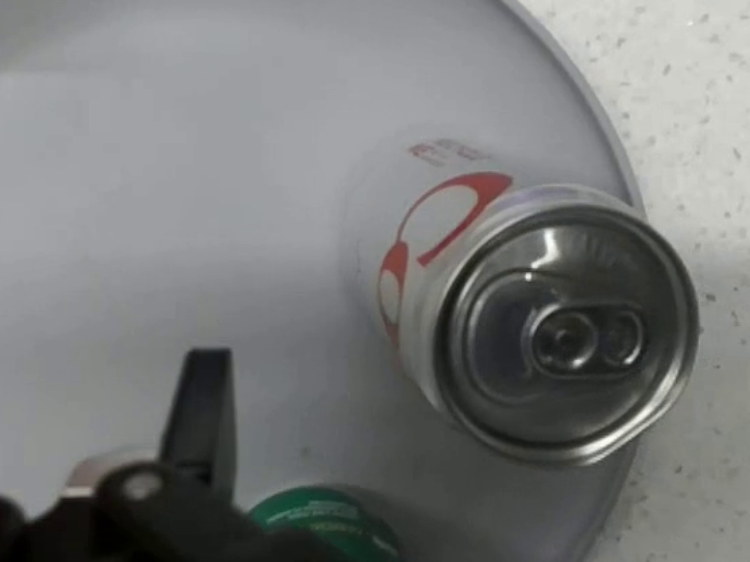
Q: Would a 37 mm slot accommodate the can at x=524, y=287 widthwise? Answer in JSON.
A: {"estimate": false}
Q: Can you see whether the round grey plate or the can at x=524, y=287 is farther from the camera? Answer in JSON.
A: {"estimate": "round grey plate"}
